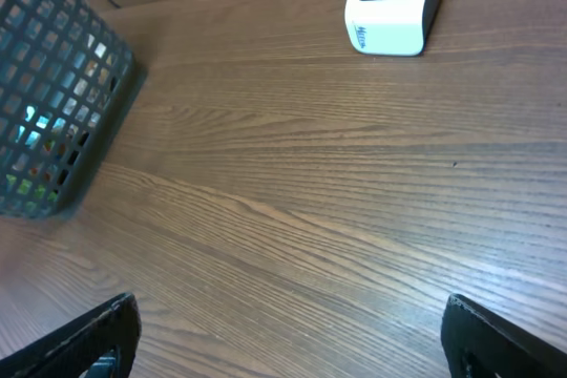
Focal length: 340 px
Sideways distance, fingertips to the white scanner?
Right by 11 centimeters
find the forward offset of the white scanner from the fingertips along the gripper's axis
33 centimeters
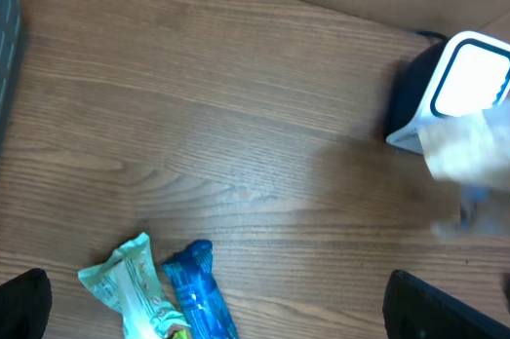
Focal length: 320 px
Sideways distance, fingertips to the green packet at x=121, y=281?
Left by 9 centimeters
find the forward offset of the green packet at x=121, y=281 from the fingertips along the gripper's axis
16 centimeters
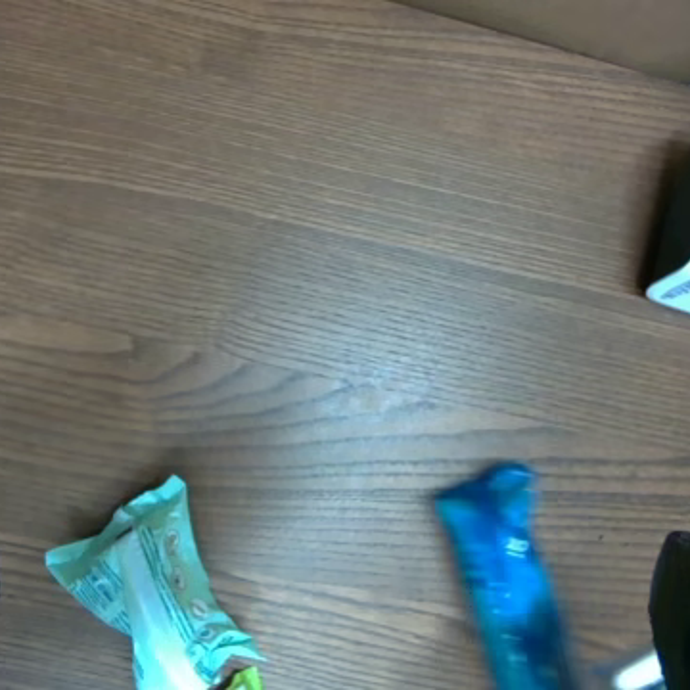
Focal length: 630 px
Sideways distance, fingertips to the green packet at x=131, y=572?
Left by 9 centimeters
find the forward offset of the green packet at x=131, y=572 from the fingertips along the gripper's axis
16 centimeters
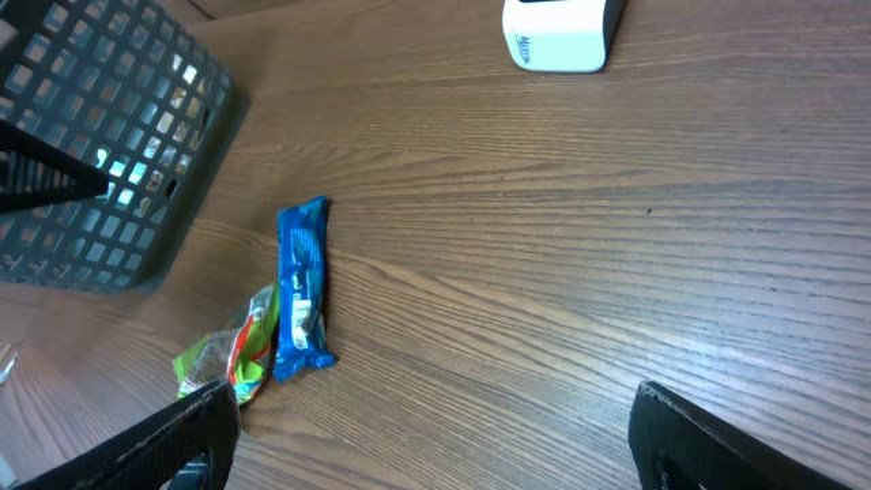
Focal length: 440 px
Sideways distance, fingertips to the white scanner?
Right by 10 centimeters
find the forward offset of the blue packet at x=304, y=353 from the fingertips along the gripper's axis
25 centimeters
